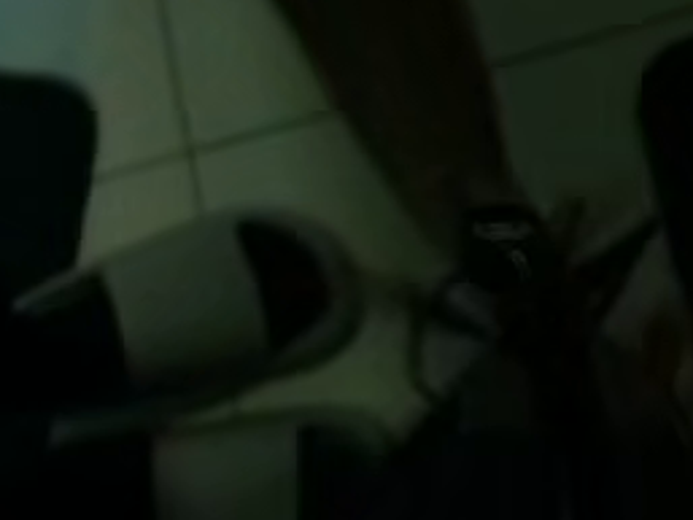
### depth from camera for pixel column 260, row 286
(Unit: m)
0.648 meters.

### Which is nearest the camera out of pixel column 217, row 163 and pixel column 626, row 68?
Pixel column 626, row 68.

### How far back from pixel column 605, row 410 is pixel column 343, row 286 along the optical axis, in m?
0.590 meters.

